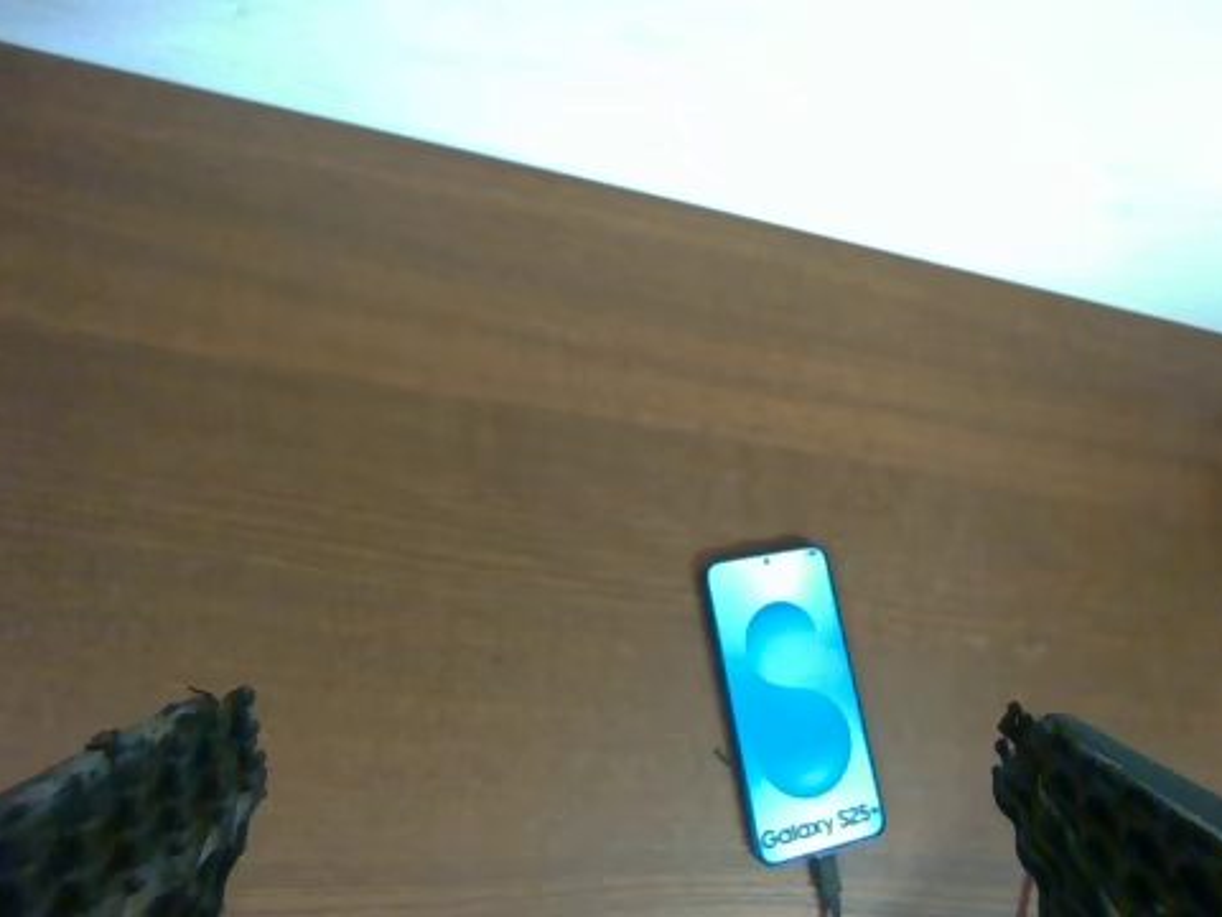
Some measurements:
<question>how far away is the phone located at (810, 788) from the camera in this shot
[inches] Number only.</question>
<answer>17.1</answer>
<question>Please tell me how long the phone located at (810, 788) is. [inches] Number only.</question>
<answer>6.2</answer>
